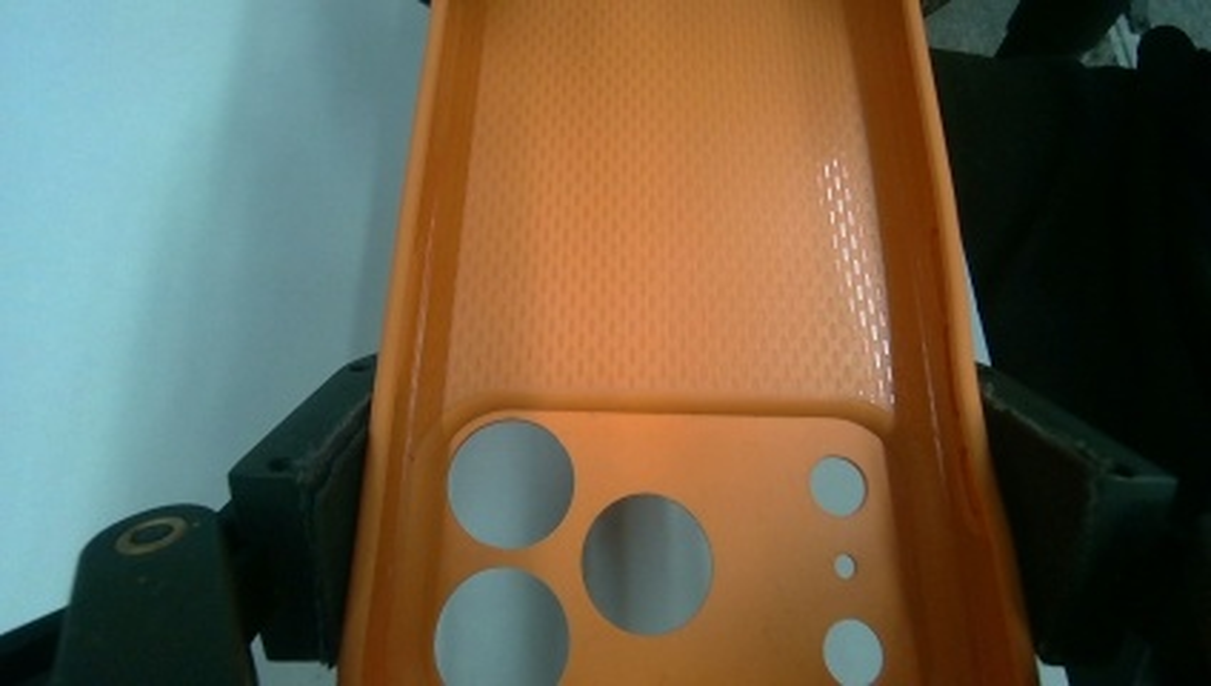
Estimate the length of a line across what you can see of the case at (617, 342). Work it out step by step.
Actual span ≈ 7.3 cm
Endpoints: (384, 342), (969, 342)
Span in the image = 969 − 384 = 585 px
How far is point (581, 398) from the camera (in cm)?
8.3
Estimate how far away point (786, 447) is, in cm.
8.1
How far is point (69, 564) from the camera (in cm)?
13.8
